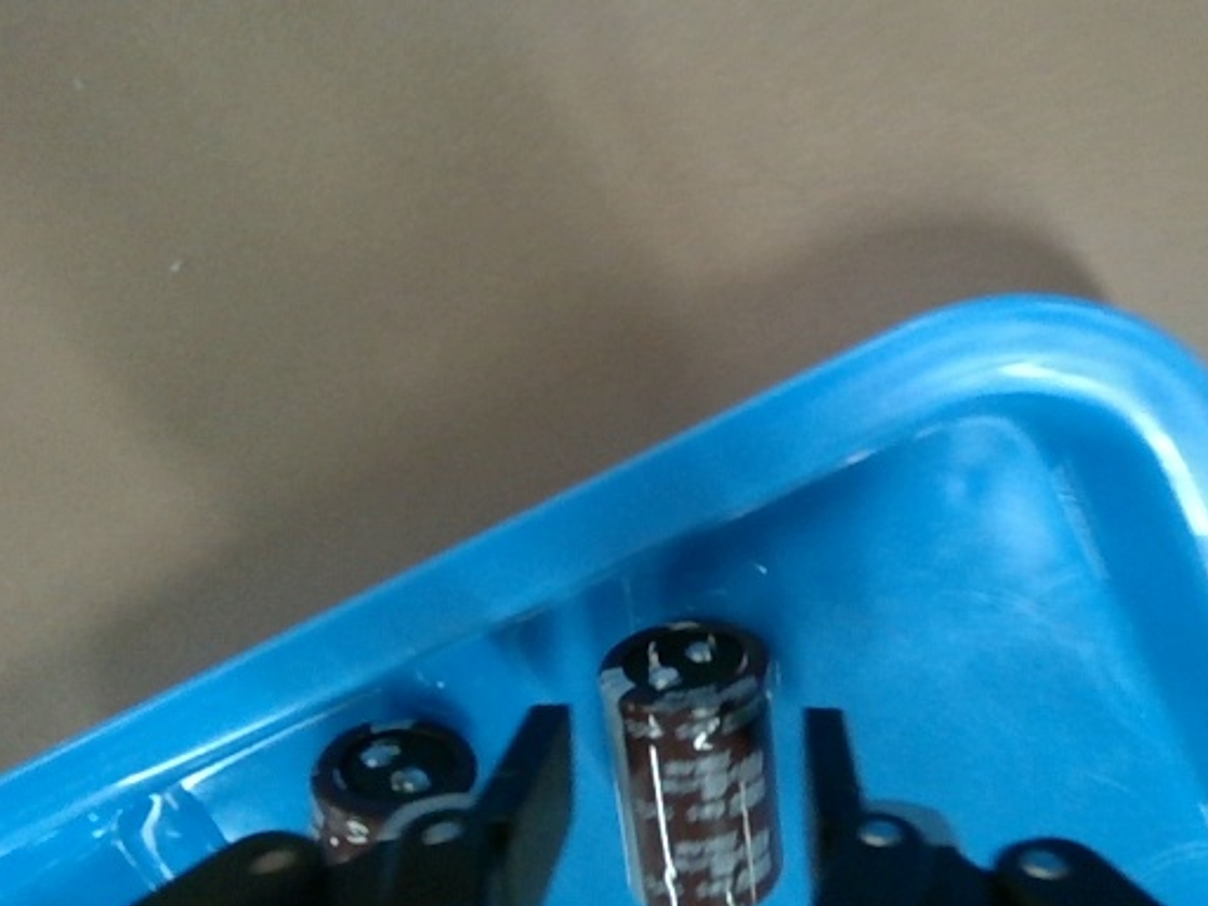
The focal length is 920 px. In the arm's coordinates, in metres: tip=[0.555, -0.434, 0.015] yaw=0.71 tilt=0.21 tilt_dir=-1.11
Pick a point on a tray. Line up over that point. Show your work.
Tray: pixel (999, 539)
Spot straight below the gripper: (683, 789)
Offset right in the image ≈ 0.056 m
Offset up in the image ≈ 0.041 m
Image right, in the arm's axes = (cos(yaw), sin(yaw)) = (cos(0.71), sin(0.71)) = (0.758, 0.652)
Image up, in the arm's axes = (-sin(yaw), cos(yaw)) = (-0.652, 0.758)
Move = offset right * image right + offset up * image up = 0.056 * (0.758, 0.652) + 0.041 * (-0.652, 0.758) = (0.016, 0.068) m
Goal = tip + move = (0.555, -0.434) + (0.016, 0.068) = (0.571, -0.366) m
Distance to move = sqrt(0.016^2 + 0.068^2) = 0.070 m
Lined up before moving (within 0.02 m)? 0.070 >= 0.02, so no
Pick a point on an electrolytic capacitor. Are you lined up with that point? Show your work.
Electrolytic capacitor: pixel (683, 683)
Spot straight below the gripper: (683, 789)
Offset right in the image ≈ 0.002 m
Offset up in the image ≈ 0.026 m
Image right, in the arm's axes = (cos(yaw), sin(yaw)) = (cos(0.71), sin(0.71)) = (0.758, 0.652)
Image up, in the arm's axes = (-sin(yaw), cos(yaw)) = (-0.652, 0.758)
Move = offset right * image right + offset up * image up = 0.002 * (0.758, 0.652) + 0.026 * (-0.652, 0.758) = (-0.015, 0.021) m
Goal = tip + move = (0.555, -0.434) + (-0.015, 0.021) = (0.540, -0.413) m
Distance to move = sqrt((-0.015)^2 + 0.021^2) = 0.026 m
Lined up (within 0.02 m)? 0.026 >= 0.02, so no
